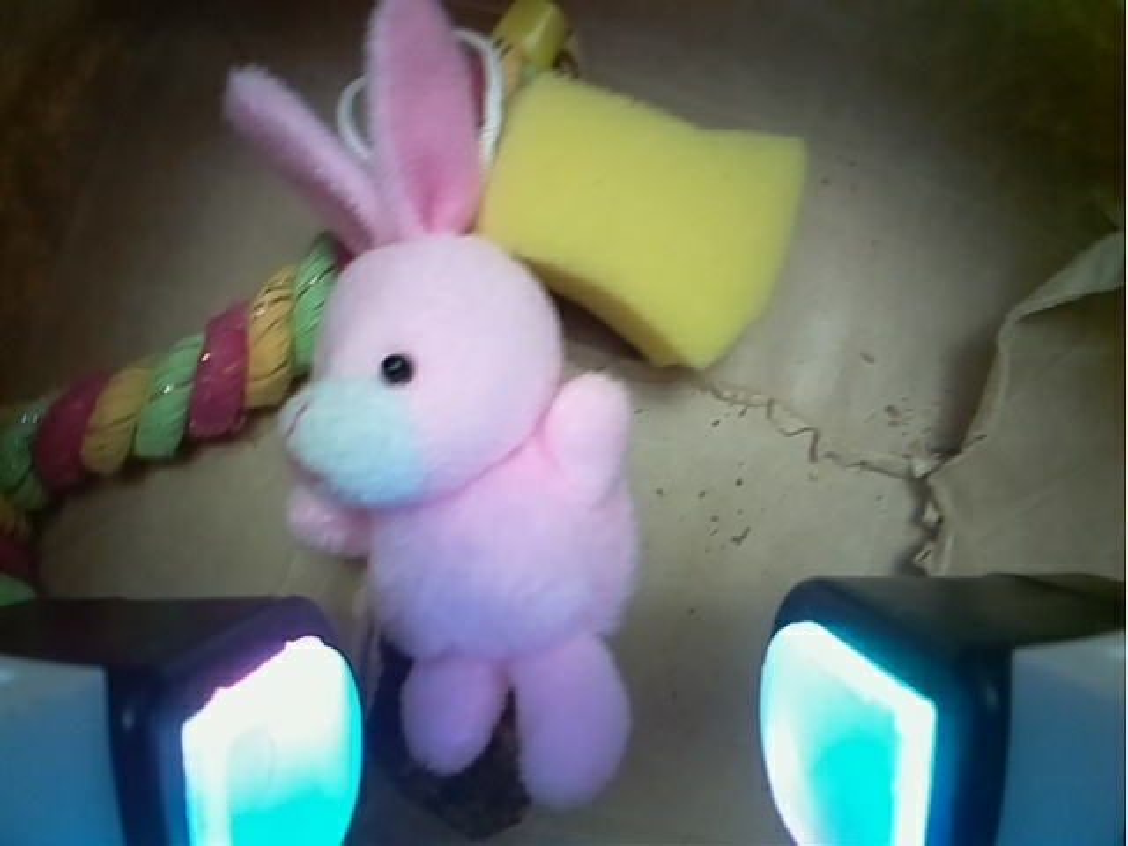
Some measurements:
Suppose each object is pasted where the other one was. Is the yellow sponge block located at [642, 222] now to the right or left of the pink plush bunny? left
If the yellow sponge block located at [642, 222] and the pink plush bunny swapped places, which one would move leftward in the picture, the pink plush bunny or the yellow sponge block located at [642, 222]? the yellow sponge block
